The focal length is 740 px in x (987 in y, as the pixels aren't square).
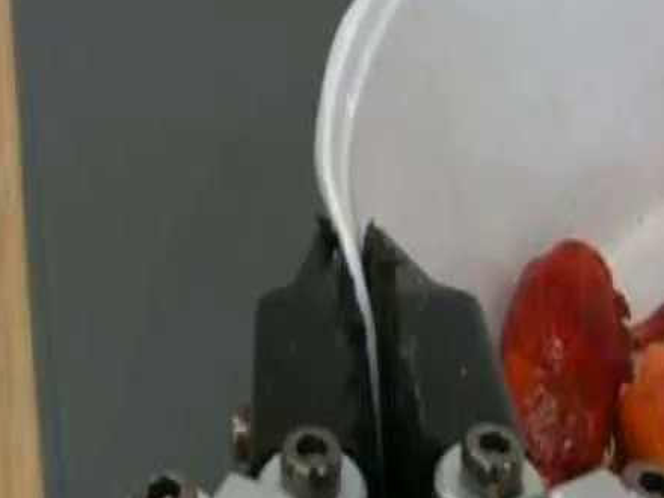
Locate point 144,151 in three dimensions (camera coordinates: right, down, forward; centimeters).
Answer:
(-6.1, -2.4, 23.3)

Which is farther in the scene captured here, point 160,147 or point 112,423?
point 160,147

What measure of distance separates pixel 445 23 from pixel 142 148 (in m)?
0.106

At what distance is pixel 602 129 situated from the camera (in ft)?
0.658

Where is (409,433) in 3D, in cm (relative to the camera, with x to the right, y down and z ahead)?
(1.0, 1.9, 9.8)

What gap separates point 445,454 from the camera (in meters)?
0.092

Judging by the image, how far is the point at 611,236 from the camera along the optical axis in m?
0.210

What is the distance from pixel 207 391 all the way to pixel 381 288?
3.28 inches

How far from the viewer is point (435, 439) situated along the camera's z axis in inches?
3.72

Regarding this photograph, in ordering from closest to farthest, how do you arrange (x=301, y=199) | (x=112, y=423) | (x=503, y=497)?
(x=503, y=497), (x=112, y=423), (x=301, y=199)

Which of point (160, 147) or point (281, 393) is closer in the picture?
point (281, 393)

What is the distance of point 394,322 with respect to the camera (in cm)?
11.4

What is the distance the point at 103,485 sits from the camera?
0.172m

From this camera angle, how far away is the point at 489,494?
0.087 meters

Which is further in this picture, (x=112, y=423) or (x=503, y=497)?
(x=112, y=423)

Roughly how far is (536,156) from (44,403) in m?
0.136

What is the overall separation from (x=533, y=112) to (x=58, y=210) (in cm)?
13.6

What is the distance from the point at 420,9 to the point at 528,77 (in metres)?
0.036

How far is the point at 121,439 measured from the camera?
179mm

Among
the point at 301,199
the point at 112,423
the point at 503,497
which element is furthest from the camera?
the point at 301,199

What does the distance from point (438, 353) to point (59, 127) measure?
0.546 feet

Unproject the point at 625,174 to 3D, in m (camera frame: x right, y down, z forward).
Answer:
(0.080, -0.015, 0.206)

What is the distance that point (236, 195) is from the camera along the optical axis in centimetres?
23.2
